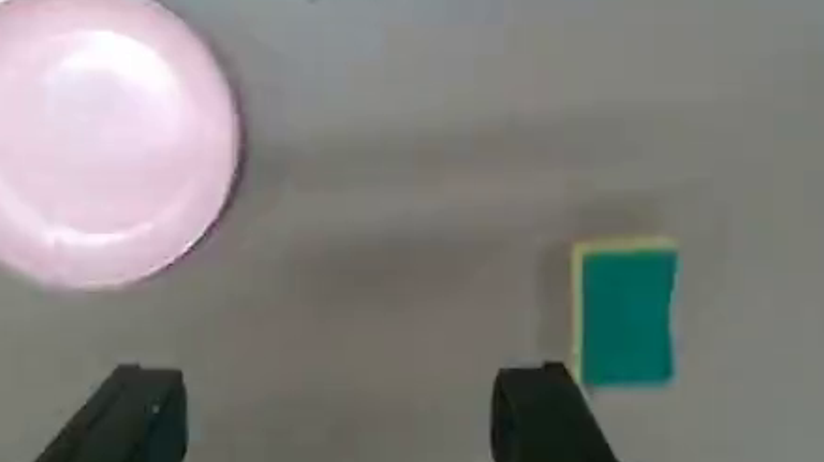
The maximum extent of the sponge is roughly 0.104 m.
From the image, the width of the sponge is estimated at 0.070 m.
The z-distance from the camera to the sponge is 0.496 m.
